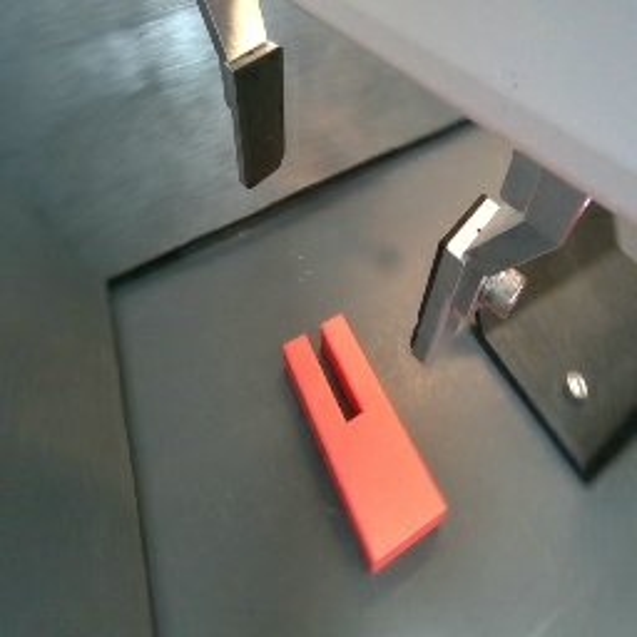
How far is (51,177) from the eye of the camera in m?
0.257

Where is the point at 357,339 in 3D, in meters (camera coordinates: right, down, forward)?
(0.029, 0.009, 0.246)

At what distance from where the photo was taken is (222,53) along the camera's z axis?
0.142 m

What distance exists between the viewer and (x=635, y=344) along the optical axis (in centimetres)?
22.5

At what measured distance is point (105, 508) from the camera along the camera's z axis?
7.10 inches

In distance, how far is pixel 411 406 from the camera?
8.72 inches

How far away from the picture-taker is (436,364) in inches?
9.22

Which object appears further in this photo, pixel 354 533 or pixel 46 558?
pixel 354 533

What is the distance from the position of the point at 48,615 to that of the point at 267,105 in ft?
0.546

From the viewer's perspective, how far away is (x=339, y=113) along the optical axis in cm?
31.2

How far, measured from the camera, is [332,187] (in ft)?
1.055

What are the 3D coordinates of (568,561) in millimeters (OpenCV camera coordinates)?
(119, 83, 179)

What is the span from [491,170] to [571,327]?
13.2 centimetres

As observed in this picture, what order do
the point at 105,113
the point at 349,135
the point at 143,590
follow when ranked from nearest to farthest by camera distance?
the point at 143,590, the point at 105,113, the point at 349,135

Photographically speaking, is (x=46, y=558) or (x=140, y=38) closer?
(x=46, y=558)

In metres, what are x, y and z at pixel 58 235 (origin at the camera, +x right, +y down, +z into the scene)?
(-0.170, -0.043, 0.259)

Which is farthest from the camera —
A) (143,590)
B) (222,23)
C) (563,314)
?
(563,314)

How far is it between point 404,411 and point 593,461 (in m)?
0.094

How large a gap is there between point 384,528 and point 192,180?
0.217m

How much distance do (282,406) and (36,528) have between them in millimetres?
120

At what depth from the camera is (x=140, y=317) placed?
263 millimetres

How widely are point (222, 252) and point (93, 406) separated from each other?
122 mm

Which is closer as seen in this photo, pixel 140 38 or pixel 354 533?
pixel 354 533
